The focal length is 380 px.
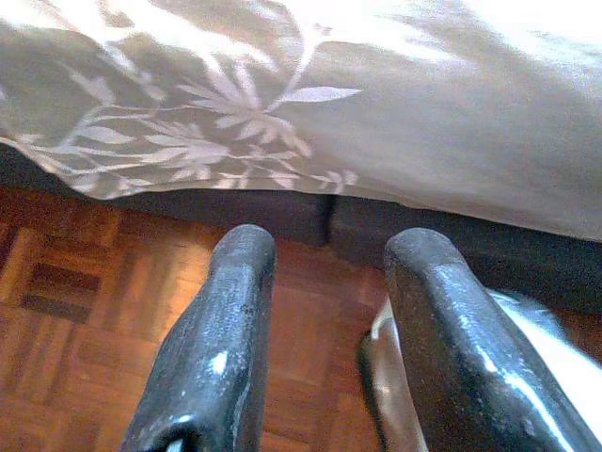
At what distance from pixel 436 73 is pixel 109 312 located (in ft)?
2.056

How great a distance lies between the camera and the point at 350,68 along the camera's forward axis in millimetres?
199

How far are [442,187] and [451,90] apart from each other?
80 millimetres

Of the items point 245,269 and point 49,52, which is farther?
point 49,52

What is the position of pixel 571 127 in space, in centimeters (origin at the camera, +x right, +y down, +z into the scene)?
(13.8, -4.8, 19.3)

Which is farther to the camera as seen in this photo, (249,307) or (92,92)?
(92,92)

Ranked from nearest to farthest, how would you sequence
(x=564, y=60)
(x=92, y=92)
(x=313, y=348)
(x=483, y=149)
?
(x=564, y=60)
(x=483, y=149)
(x=92, y=92)
(x=313, y=348)

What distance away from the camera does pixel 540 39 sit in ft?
0.571

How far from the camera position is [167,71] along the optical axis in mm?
222

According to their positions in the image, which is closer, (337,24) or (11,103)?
(337,24)

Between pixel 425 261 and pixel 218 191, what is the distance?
0.328m

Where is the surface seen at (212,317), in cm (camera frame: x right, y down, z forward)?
(-1.5, 1.6, 6.2)

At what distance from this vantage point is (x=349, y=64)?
0.198 m

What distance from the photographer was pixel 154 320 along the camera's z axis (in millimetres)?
613

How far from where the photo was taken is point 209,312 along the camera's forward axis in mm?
63

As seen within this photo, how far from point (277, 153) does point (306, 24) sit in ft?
0.316

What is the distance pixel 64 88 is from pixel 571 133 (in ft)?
1.017

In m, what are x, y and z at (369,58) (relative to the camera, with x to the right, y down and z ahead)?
(0.034, -0.084, 0.194)

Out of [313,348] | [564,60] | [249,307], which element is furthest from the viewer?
[313,348]

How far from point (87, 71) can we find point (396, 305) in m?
0.242

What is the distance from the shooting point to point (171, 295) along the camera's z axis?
62.2cm

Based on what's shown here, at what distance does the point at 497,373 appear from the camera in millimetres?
55

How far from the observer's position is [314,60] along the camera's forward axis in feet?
0.659
